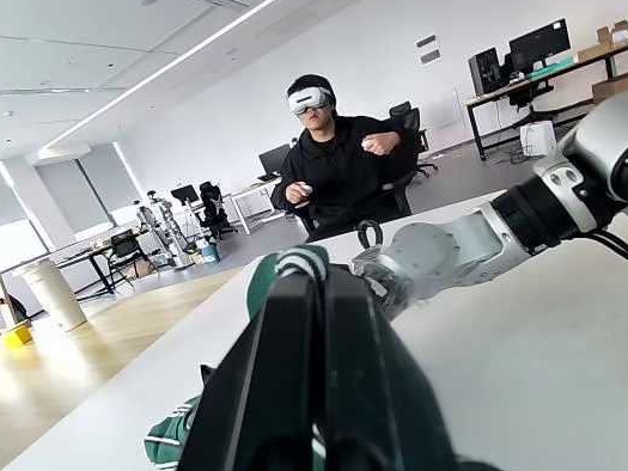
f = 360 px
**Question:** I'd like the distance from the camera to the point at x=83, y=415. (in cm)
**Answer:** 46.2 cm

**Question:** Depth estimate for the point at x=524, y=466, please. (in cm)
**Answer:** 22.3 cm

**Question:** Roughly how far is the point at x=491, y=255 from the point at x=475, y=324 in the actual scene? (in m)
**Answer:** 0.099 m

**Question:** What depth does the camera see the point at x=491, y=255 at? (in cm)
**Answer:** 29.4 cm

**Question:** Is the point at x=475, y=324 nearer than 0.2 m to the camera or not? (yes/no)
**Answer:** no

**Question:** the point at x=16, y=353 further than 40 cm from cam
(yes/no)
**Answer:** yes

